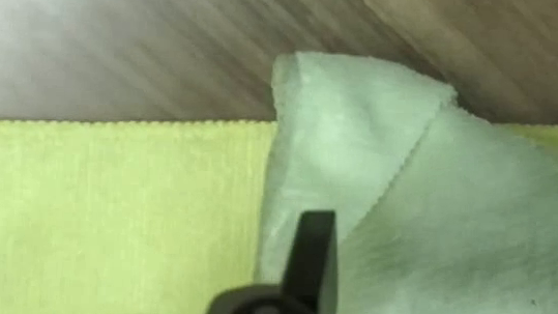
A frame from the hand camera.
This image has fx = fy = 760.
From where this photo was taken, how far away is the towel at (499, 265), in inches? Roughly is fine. 7 inches
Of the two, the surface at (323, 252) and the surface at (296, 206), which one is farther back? the surface at (296, 206)
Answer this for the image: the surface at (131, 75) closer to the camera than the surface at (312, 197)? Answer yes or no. no
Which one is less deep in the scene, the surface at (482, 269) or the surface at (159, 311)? the surface at (482, 269)
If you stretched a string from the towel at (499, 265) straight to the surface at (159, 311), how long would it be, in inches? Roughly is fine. 4 inches
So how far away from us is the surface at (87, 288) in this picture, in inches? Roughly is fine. 8 inches
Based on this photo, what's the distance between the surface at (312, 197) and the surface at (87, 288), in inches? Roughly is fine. 3 inches
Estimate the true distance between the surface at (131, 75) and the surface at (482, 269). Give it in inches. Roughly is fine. 4 inches
